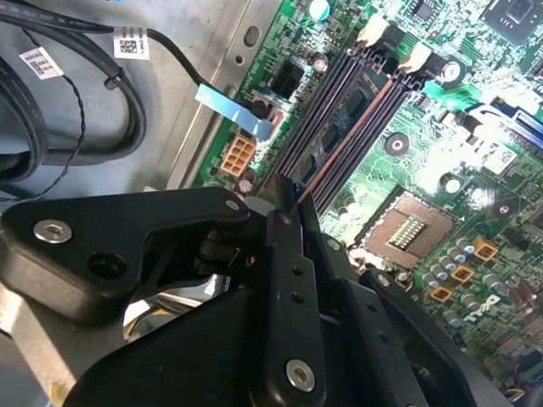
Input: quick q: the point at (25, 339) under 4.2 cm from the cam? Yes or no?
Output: No.
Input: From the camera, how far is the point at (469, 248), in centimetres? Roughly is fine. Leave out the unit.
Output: 20
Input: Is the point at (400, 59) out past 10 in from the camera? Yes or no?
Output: No.
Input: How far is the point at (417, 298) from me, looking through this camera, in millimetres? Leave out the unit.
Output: 228
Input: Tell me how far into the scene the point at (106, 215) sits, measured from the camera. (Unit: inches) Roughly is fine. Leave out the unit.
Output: 3
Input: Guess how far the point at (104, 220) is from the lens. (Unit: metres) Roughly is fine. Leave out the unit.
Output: 0.08
